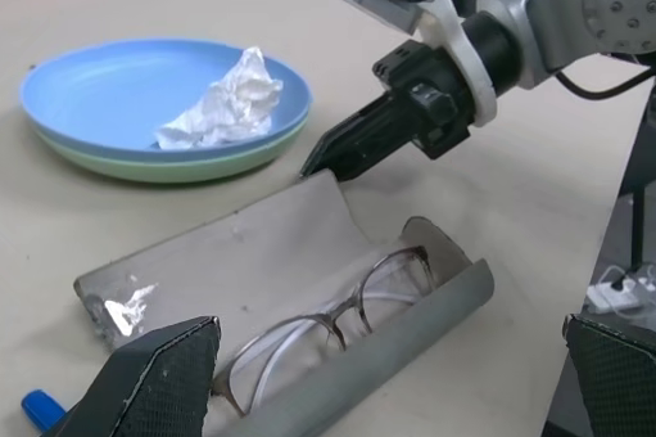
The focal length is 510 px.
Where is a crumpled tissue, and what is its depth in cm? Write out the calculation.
Position in the image: (225, 98)
Opposite edges: (205, 93), (249, 141)
Apparent size = sqrt((249 - 205)**2 + (141 - 93)**2) = 65 px
Actual size ~ 4.2 cm
Distance = focal length * actual size / apparent size = 510 * 4.2 / 65 = 33.0 cm
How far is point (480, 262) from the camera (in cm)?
26.8
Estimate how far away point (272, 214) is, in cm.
27.9
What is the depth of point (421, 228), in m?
0.29
